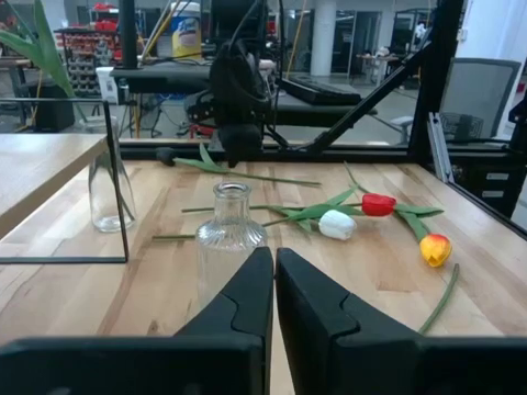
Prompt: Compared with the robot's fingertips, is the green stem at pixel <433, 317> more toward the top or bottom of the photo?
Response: bottom

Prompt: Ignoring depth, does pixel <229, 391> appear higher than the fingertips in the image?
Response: no

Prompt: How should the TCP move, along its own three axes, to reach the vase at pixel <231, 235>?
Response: left by 0.019 m / down by 0.060 m / forward by 0.143 m

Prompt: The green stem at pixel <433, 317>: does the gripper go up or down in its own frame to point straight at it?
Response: down

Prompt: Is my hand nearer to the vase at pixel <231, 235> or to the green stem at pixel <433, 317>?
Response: the vase

